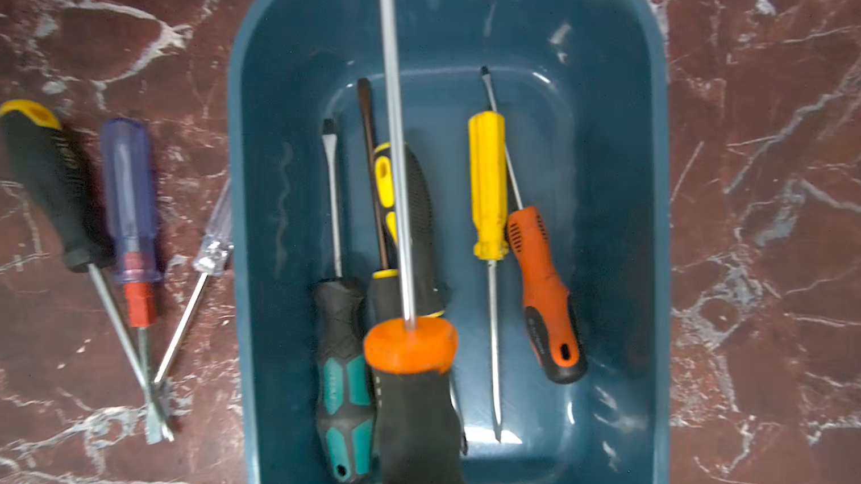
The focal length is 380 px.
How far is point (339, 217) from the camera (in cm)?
20.4
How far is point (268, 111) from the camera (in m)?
0.162
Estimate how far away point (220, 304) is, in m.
0.219
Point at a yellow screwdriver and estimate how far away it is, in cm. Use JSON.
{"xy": [485, 125], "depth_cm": 18.7}
